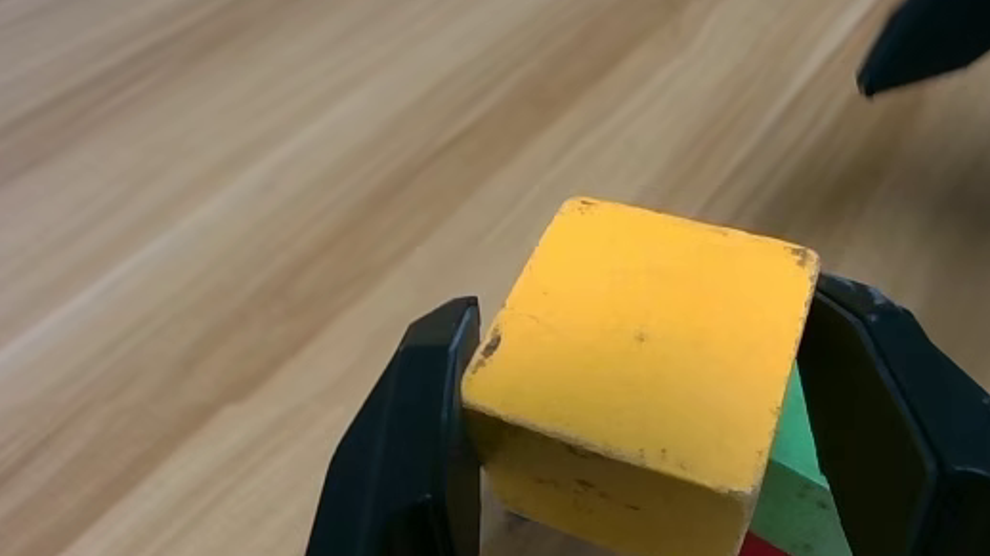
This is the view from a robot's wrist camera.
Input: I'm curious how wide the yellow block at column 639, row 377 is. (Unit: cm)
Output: about 3.9 cm
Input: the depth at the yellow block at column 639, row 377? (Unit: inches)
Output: about 3.8 in
